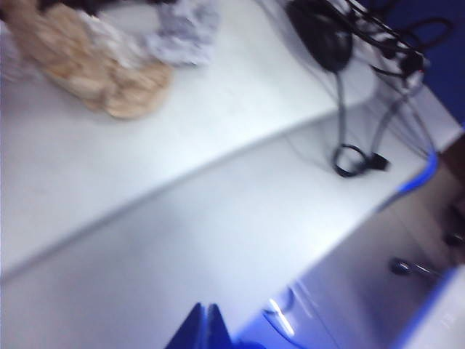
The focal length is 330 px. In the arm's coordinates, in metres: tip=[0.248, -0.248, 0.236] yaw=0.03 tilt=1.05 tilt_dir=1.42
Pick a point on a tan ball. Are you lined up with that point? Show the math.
Tan ball: pixel (94, 68)
Going straight down, the gripper lands at: (146, 341)
Gap right in the picture: about -0.073 m
Gap up in the picture: about 0.172 m
Picture right, in the arm's axes = (cos(yaw), sin(yaw)) = (cos(0.03), sin(0.03)) = (1.000, 0.030)
Picture up, in the arm's axes = (-sin(yaw), cos(yaw)) = (-0.030, 1.000)
Move = gap right * picture right + gap up * picture up = -0.073 * (1.000, 0.030) + 0.172 * (-0.030, 1.000) = (-0.078, 0.170) m
Target = tip + move = (0.248, -0.248) + (-0.078, 0.170) = (0.170, -0.078) m
Distance to move = sqrt((-0.078)^2 + 0.170^2) = 0.187 m
Lined up (within 0.02 m)? 0.187 >= 0.02, so no
